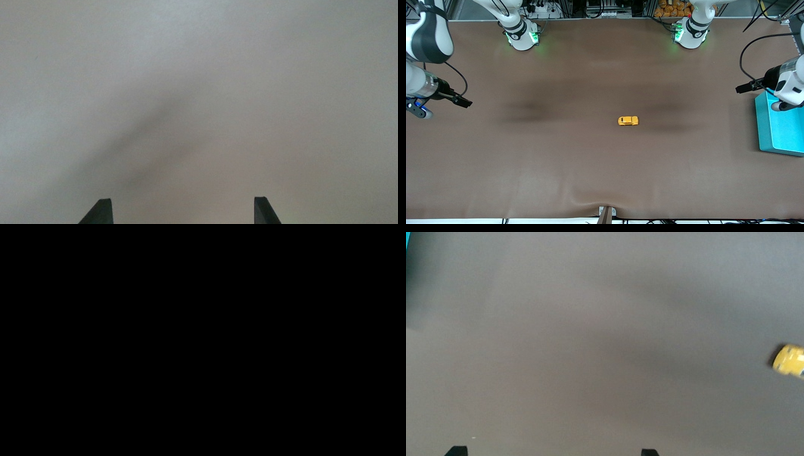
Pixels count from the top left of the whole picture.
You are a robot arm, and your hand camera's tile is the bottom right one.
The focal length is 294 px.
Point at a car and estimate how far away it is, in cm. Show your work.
Location: (794, 361)
Edges: (789, 374), (797, 345)
Span in pixels = sqrt((797 - 789)^2 + (374 - 345)^2) = 30 px
Actual span: about 5.1 cm
Distance = focal length * actual span / span in pixels = 294 * 5.1 / 30 = 50.0 cm
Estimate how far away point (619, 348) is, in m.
0.520
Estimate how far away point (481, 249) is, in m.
0.467
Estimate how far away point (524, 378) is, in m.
0.556
